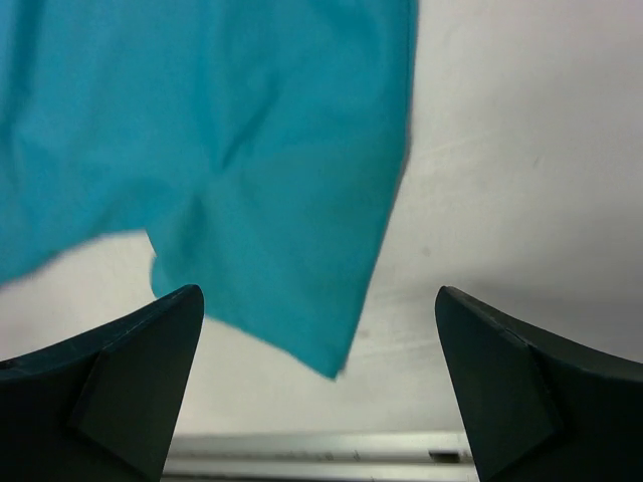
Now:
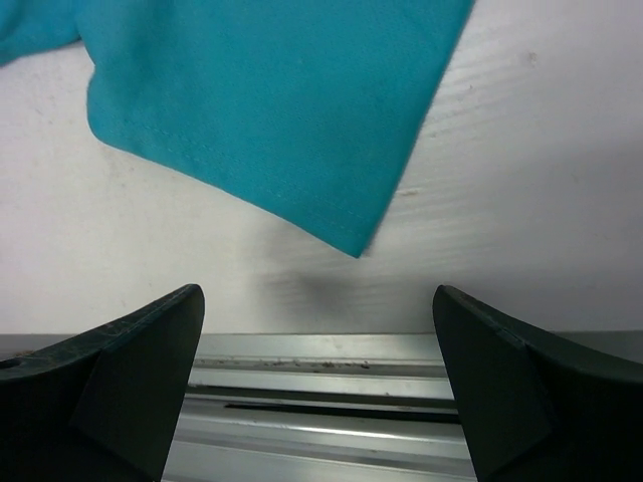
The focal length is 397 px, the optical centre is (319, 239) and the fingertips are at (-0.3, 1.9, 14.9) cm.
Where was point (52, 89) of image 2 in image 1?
[125, 261]
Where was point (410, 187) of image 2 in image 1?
[368, 329]
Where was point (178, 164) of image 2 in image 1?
[211, 312]
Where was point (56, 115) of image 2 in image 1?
[128, 278]
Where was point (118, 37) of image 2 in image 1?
[171, 237]
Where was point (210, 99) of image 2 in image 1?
[231, 274]
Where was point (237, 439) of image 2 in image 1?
out of view
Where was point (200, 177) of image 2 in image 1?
[226, 321]
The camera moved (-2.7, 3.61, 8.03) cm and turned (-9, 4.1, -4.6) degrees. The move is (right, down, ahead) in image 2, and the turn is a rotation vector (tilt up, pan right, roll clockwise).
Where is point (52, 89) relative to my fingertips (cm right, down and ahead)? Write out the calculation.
Same point in image 1: (125, 261)
Lens distortion: small
Corrected for the turn = (125, 261) rotated by (9, -4.1, 4.6) degrees = (88, 181)
Parallax in y = 181 - 89 = 92 px
Pixels from centre = 181 - 239 = -58 px
Depth = (focal length · move down - pixels from centre · move ahead) / parallax = (397 · 3.61 - (-58) · 8.03) / 92 = (1433.17 - (-465.74)) / 92 = 1898.91 / 92 = 20.6 cm
Right of the camera ≈ -14.0 cm
Down from the camera ≈ -7.9 cm
From the fingertips = (right, down, depth) - fingertips = (-14.0, -7.9, 20.6) - (-0.3, 1.9, 14.9) = (-13.7, -9.8, 5.7) cm
Between the fingers? no
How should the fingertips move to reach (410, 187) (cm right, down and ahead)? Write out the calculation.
Same point in image 1: (368, 329)
Lens distortion: small
Corrected for the turn = (368, 329) rotated by (9, -4.1, 4.6) degrees = (334, 267)
Parallax in y = 267 - 187 = 80 px
Pixels from centre = 267 - 239 = 28 px
Depth = (focal length · move down - pixels from centre · move ahead) / parallax = (397 · 3.61 - 28 · 8.03) / 80 = (1433.17 - 224.84) / 80 = 1208.33 / 80 = 15.1 cm
Right of the camera = (x - centre x) · depth / focal length = (410 - 319) · 15.1 / 397 = 3.5 cm
Down from the camera = (y - centre y) · depth / focal length = (187 - 239) · 15.1 / 397 = -2.0 cm
From the fingertips = (right, down, depth) - fingertips = (3.5, -2.0, 15.1) - (-0.3, 1.9, 14.9) = (3.8, -3.9, 0.2) cm
Between the fingers? no
